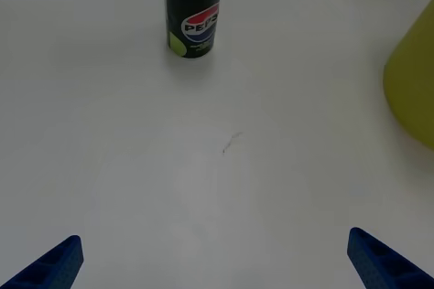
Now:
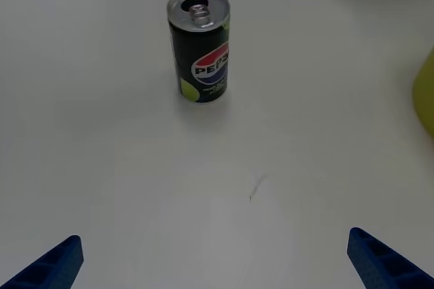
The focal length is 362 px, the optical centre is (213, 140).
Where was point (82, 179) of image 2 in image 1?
[69, 119]
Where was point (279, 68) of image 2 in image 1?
[265, 33]
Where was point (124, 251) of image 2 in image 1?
[104, 188]
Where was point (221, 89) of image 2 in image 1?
[207, 47]
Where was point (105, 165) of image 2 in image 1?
[92, 108]
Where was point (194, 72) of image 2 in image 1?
[183, 29]
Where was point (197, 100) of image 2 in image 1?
[184, 55]
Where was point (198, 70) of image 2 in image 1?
[187, 27]
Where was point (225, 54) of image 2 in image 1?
[215, 14]
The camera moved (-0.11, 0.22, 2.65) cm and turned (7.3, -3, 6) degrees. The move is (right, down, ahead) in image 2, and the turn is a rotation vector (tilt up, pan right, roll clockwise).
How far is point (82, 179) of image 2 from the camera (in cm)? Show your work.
Same point in image 1: (69, 119)
Lens distortion: small
With the camera's turn undone = (69, 119) rotated by (-7.3, 3, -6) degrees = (91, 179)
Parallax in x = 91 - 82 = 9 px, too small to triangulate
Depth by eye ≈ 32.0 cm
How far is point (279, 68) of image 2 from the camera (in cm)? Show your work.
Same point in image 1: (265, 33)
Lens distortion: small
With the camera's turn undone = (265, 33) rotated by (-7.3, 3, -6) degrees = (274, 75)
Parallax in y = 75 - 68 = 7 px, too small to triangulate
Depth by eye ≈ 38.9 cm
